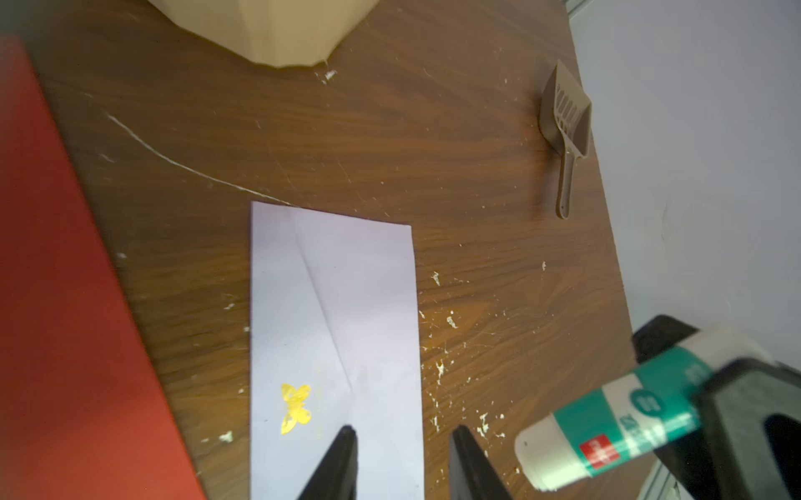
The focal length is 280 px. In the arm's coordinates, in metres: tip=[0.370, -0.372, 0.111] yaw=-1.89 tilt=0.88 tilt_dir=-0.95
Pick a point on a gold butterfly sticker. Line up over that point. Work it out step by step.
Gold butterfly sticker: pixel (295, 408)
Spot straight below the gripper: (317, 389)
Offset right in the picture: about -0.011 m
Offset up in the picture: about -0.007 m
Picture right, in the arm's axes = (cos(yaw), sin(yaw)) = (cos(-1.89), sin(-1.89)) = (-0.314, -0.949)
Picture up, in the arm's axes = (-sin(yaw), cos(yaw)) = (0.949, -0.314)
Move = offset right * picture right + offset up * picture up = -0.011 * (-0.314, -0.949) + (-0.007) * (0.949, -0.314) = (-0.003, 0.013) m
New position = tip + move = (0.370, -0.372) + (-0.003, 0.013) = (0.367, -0.359) m
Distance to move = sqrt((-0.003)^2 + 0.013^2) = 0.013 m
Lined up to begin with (within 0.02 m)? 0.013 < 0.02, so yes
